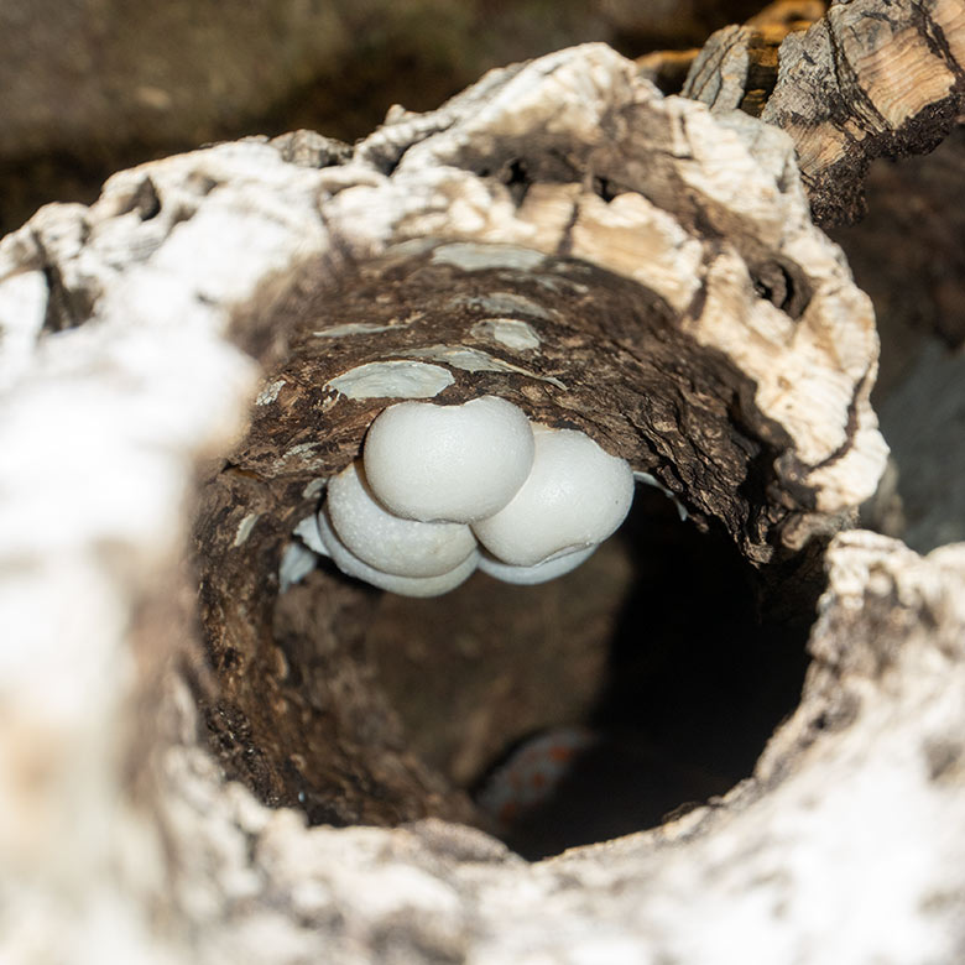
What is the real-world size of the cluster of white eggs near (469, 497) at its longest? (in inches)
Approximately 1.4 inches

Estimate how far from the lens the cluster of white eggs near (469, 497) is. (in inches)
Approximately 5.8 inches

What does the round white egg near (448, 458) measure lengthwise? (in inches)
Approximately 0.7 inches

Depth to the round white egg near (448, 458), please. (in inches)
Approximately 5.7 inches

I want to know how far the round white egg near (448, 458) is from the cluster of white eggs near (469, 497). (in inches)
Approximately 0.2 inches

